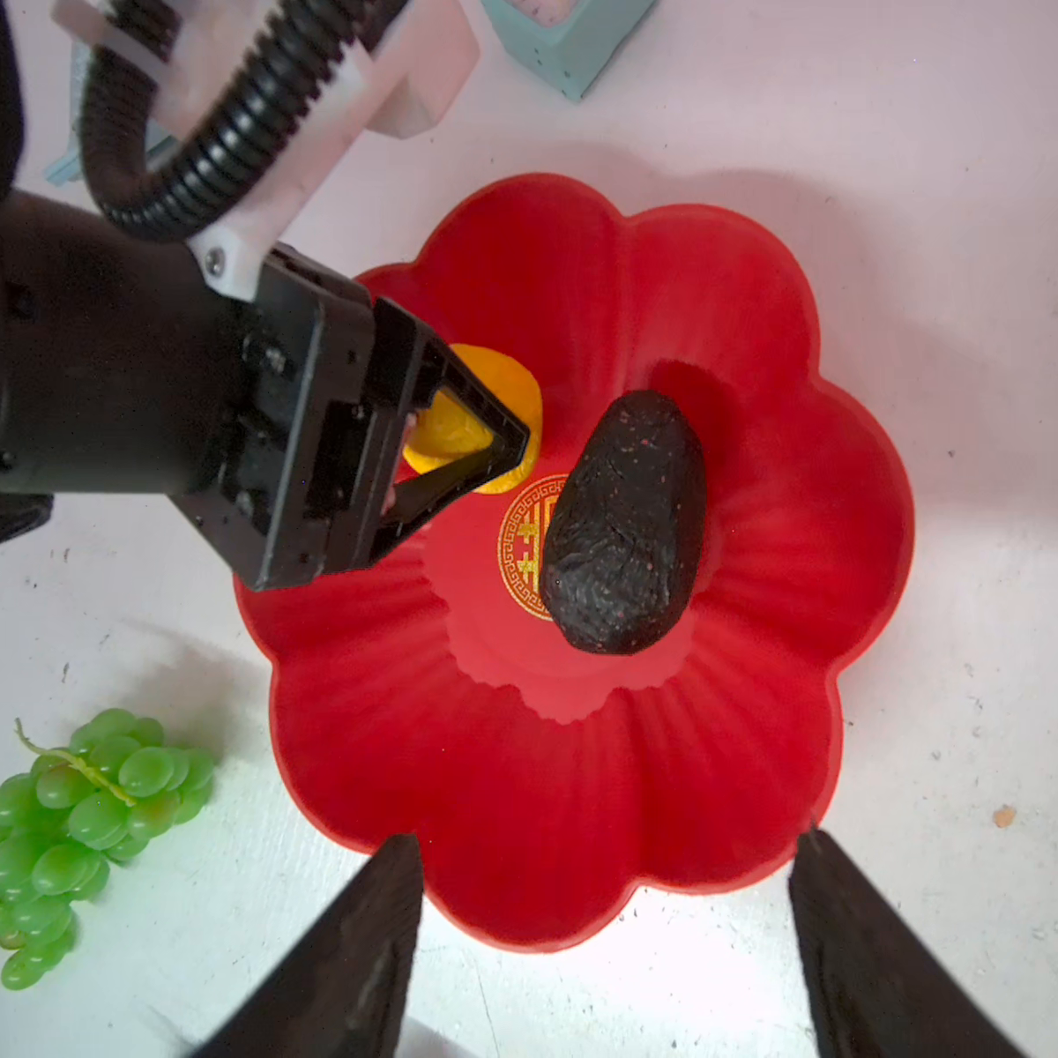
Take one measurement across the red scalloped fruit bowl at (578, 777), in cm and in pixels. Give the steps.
Actual size: about 24.3 cm
Edges: (448, 915), (723, 211)
Apparent size = sqrt((723 - 448)^2 + (915 - 211)^2) = 756 px
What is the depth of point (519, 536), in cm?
26.4
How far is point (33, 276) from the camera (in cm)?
10.5
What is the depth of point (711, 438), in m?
0.23
